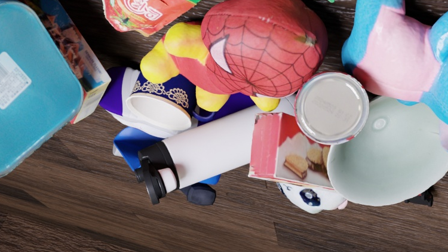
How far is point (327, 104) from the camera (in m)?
0.508
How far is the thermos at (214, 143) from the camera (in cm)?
67.5
